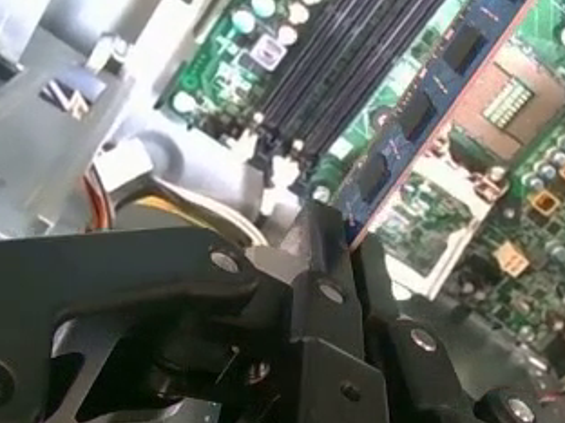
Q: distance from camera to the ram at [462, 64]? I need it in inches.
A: 5.8 inches
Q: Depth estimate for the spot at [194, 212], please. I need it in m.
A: 0.327 metres
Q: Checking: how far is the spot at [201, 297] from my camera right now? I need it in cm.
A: 10.2 centimetres
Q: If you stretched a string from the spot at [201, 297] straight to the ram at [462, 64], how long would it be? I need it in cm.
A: 7.9 centimetres
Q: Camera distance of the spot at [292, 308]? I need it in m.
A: 0.110 metres
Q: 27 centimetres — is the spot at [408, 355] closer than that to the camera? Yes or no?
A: yes
